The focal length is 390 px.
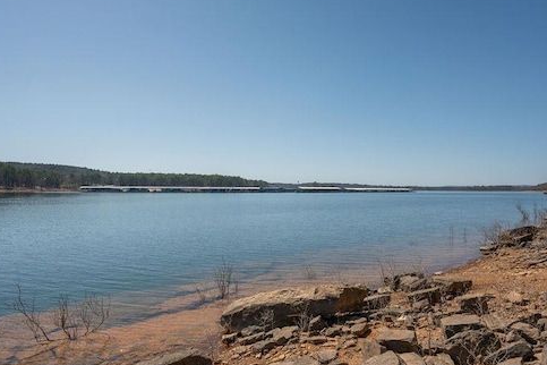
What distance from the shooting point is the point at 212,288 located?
668 inches

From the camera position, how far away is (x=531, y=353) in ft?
20.2

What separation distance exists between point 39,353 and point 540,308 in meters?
12.7

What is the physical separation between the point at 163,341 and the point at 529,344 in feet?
28.9

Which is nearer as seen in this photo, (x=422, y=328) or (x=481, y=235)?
(x=422, y=328)

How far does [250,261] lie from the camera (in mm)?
23011

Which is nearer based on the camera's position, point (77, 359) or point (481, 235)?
point (77, 359)

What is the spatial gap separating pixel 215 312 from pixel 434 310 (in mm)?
7251

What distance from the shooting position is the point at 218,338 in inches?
433

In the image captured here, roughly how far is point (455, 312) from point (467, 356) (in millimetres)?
3001

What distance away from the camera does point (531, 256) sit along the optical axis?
17.8 m

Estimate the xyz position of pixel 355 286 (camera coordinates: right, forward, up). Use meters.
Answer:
(2.41, 11.47, -3.07)

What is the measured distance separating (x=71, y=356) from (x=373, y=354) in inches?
308

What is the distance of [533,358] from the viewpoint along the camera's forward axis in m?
6.07

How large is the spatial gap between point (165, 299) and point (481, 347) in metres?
11.9

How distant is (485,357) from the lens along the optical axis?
6.36 m

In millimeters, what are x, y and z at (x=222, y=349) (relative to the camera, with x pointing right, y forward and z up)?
(-1306, 9968, -4299)

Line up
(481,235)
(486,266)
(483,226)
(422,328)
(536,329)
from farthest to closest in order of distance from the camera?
(483,226)
(481,235)
(486,266)
(422,328)
(536,329)

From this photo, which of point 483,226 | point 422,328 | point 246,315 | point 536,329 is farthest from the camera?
point 483,226

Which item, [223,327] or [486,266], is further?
[486,266]

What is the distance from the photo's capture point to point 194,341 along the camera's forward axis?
1089 cm

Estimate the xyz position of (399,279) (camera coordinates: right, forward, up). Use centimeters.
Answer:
(465, 1437, -360)

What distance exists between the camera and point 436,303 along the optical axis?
35.9ft
